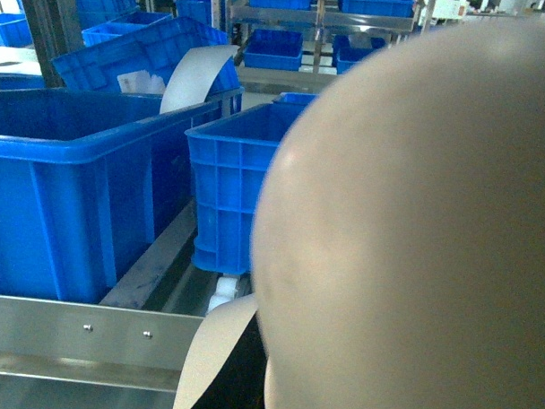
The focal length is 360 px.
Q: how far is it the tray at (225,193) to the point at (297,381)
A: roughly 33.6 cm
Q: how far is it the point at (524,126) to the point at (182,213)
A: roughly 50.6 cm
Q: how far is it the point at (185,93) to the point at (64,26)
A: roughly 44.9 cm
Q: how far is it the point at (108,59) to the point at (390,84)
A: roughly 85.9 cm
Q: Report the depth value at the point at (390,84).
A: roughly 5.8 cm
